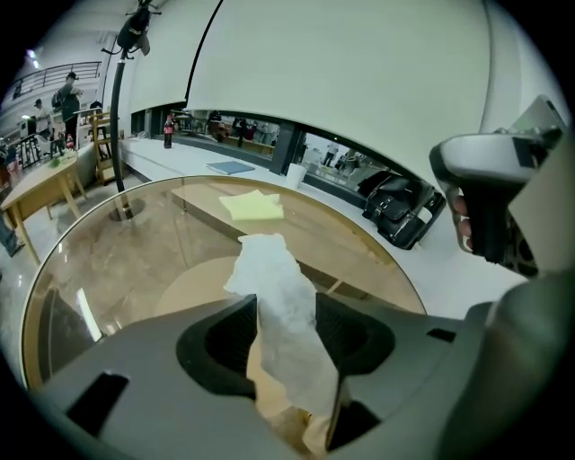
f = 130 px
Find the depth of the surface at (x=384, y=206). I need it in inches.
19 inches
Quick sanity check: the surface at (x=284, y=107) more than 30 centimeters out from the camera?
yes
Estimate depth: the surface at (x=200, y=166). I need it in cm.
58 centimeters
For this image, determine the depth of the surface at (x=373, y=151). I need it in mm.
500 millimeters
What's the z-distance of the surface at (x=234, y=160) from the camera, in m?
0.78 meters
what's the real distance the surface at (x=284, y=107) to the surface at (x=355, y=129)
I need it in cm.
34 centimeters
